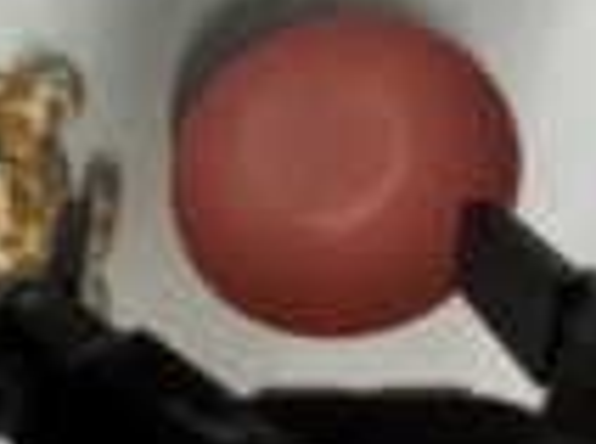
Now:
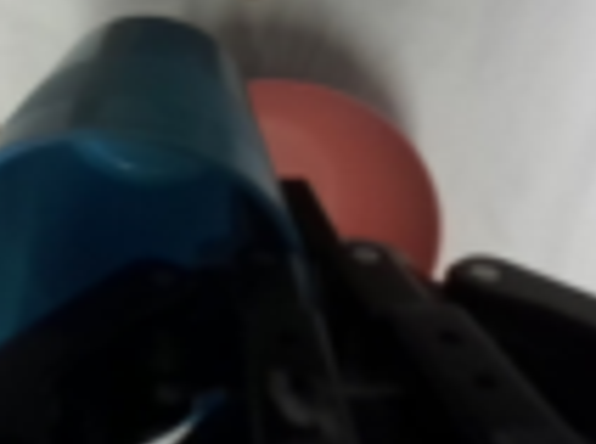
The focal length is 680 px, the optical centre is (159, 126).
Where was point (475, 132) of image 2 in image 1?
[536, 94]
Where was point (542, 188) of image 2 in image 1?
out of view
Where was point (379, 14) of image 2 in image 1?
out of view
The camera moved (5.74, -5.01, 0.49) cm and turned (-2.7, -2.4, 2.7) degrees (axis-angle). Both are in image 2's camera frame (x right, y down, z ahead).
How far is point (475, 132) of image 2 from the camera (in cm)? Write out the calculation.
Same point in image 1: (536, 94)
Lens distortion: small
With the camera's turn undone = (536, 94) rotated by (2.7, 2.4, -2.7) degrees = (573, 42)
Disparity in x = 573 - 475 = 98 px
Pixels from centre = 573 - 159 = 414 px
Depth = (focal length * move right - pixels from centre * move ahead) / disparity = (680 * 5.74 - 414 * 0.49) / 98 = (3903.2 - 202.86) / 98 = 3700.34 / 98 = 37.8 cm
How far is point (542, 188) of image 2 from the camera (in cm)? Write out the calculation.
Same point in image 1: out of view, so can't triangulate
Depth by eye ≈ 38.4 cm
